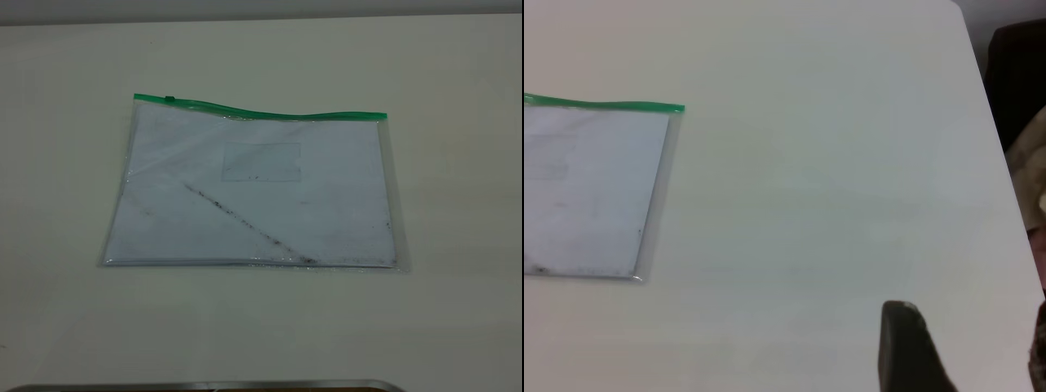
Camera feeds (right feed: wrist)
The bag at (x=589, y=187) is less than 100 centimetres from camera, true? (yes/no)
Yes.
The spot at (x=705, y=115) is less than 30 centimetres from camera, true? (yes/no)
No.
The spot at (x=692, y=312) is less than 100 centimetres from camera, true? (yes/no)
Yes.
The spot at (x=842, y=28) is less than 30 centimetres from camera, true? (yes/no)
No.
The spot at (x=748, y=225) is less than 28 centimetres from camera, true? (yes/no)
No.
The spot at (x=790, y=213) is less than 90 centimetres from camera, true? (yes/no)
Yes.
